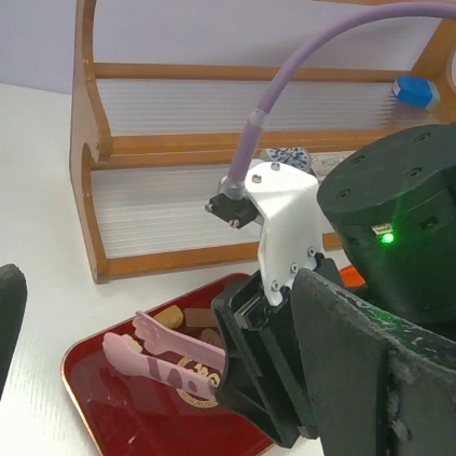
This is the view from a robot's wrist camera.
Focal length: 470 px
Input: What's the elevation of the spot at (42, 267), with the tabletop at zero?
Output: Approx. 0.0 inches
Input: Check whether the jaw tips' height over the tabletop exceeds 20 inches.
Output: No
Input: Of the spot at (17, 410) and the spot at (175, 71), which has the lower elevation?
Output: The spot at (17, 410)
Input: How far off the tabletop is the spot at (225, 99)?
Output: Approx. 5.7 inches
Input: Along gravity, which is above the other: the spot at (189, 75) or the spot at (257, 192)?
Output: The spot at (257, 192)
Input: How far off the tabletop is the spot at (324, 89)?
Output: Approx. 5.7 inches
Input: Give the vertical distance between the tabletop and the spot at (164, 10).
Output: Approx. 6.2 inches
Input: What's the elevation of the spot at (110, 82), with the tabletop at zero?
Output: Approx. 5.8 inches
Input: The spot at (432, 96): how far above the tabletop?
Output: Approx. 6.5 inches
